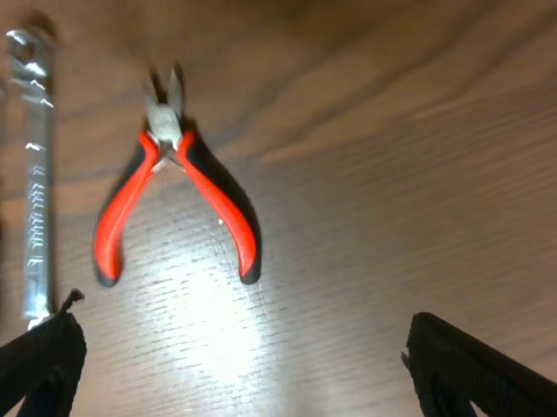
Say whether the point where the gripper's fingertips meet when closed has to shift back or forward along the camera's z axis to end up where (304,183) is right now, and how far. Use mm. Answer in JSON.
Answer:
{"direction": "forward", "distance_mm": 91}

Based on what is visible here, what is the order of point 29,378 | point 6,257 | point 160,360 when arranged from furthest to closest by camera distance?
point 160,360, point 6,257, point 29,378

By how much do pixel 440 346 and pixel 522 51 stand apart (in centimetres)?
15.3

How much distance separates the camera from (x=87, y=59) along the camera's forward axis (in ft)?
0.52

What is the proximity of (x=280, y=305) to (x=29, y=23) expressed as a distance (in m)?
0.18

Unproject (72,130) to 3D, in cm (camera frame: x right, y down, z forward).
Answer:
(-9.6, -3.7, 16.7)

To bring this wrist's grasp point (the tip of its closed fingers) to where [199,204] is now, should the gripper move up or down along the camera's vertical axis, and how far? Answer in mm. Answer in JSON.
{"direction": "up", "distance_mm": 36}

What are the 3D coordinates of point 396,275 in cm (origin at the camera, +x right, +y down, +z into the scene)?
(6.2, 3.5, 20.5)

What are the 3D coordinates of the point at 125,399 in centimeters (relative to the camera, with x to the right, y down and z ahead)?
(-9.1, 11.4, 21.7)

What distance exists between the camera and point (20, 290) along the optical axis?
0.19 metres

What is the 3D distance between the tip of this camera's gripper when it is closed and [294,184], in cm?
10.3

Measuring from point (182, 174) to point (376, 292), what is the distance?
0.393 feet

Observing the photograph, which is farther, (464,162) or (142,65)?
(464,162)

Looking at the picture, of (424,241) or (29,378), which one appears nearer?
(29,378)

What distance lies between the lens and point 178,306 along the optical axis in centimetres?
20.0

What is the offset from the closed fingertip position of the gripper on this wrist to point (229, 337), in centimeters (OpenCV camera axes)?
(-1.8, 3.8, 11.5)

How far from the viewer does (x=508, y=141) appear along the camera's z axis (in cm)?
18.8

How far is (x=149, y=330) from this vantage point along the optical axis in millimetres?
203

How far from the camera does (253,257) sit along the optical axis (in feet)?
0.64

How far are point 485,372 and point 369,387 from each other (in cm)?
17.7

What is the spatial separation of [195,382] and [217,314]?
0.05 meters

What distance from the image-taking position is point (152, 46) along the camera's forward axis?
16.0 centimetres

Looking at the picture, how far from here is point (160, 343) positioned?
0.21 m

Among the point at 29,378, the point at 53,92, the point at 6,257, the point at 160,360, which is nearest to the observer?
the point at 29,378

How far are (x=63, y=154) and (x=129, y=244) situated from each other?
5.4 centimetres

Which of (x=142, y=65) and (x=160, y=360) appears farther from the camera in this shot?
(x=160, y=360)

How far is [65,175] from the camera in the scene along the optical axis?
0.17 meters
